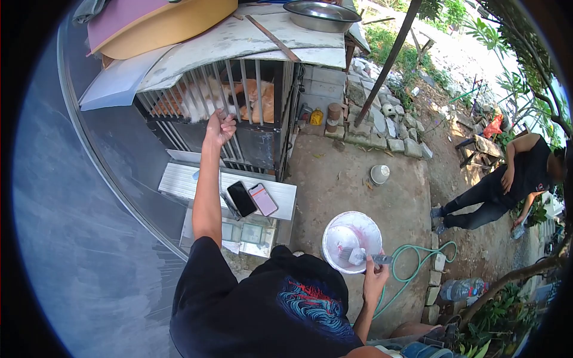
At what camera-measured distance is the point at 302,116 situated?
1.681 m

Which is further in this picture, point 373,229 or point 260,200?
point 260,200

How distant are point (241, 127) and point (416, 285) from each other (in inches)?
74.60

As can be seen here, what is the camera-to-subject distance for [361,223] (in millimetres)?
530

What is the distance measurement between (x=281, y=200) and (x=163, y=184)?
0.630m

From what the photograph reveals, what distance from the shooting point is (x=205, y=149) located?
43.4 centimetres

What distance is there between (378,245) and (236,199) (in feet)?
3.146

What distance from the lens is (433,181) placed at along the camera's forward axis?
1.752m

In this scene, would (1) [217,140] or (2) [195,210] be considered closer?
(2) [195,210]

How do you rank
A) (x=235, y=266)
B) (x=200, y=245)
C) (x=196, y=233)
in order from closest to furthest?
(x=200, y=245)
(x=196, y=233)
(x=235, y=266)

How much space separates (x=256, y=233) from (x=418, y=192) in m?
1.671

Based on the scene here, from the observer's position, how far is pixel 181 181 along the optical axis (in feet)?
2.643

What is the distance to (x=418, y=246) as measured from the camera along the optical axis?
1407 millimetres

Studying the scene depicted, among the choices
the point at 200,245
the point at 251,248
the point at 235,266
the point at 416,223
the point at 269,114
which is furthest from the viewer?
the point at 416,223

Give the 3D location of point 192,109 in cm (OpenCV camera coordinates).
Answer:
(-34.3, -23.7, 50.6)

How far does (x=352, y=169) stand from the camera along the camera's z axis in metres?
1.680

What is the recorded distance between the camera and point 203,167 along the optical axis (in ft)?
1.387

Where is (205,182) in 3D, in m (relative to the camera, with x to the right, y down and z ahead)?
(-0.221, 0.001, 0.413)

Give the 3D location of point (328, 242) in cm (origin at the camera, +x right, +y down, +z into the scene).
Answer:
(11.1, 20.4, 59.2)

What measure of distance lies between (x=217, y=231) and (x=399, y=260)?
1.584 m

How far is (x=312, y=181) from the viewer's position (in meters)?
1.613

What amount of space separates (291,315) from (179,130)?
0.765 m

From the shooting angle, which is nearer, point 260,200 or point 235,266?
point 260,200
